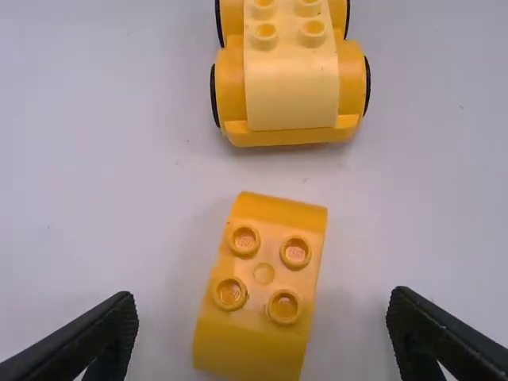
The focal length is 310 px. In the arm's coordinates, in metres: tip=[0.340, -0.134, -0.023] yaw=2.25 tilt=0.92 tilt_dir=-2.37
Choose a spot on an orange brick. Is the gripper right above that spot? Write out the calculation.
Orange brick: pixel (262, 273)
Going straight down, the gripper lands at: (262, 305)
Error right in the picture ≈ 0.001 m
Error up in the picture ≈ 0.009 m
Picture right, in the arm's axes = (cos(yaw), sin(yaw)) = (cos(2.25), sin(2.25)) = (-0.628, 0.778)
Picture up, in the arm's axes = (-sin(yaw), cos(yaw)) = (-0.778, -0.628)
Move = error right × picture right + error up × picture up = 0.001 × (-0.628, 0.778) + 0.009 × (-0.778, -0.628) = (-0.008, -0.005) m
New position = tip + move = (0.340, -0.134) + (-0.008, -0.005) = (0.332, -0.139) m
Distance to move = √((-0.008)² + (-0.005)²) = 0.009 m
Lined up (within 0.02 m)? 0.009 < 0.02, so yes
